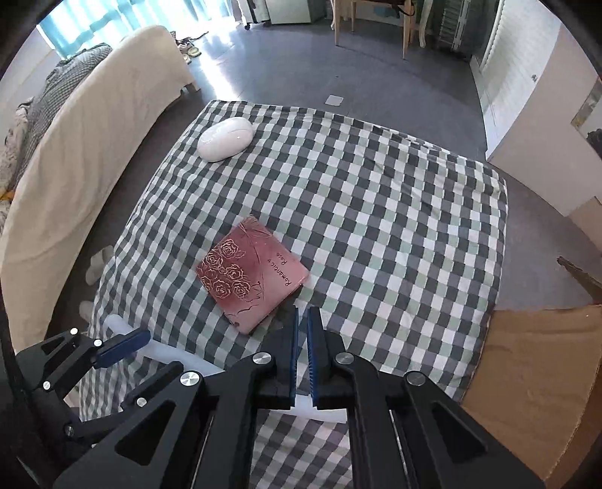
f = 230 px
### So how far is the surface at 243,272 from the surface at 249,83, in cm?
about 132.9 cm

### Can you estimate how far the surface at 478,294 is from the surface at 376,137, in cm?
about 14.8 cm

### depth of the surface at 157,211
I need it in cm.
about 19.4 cm

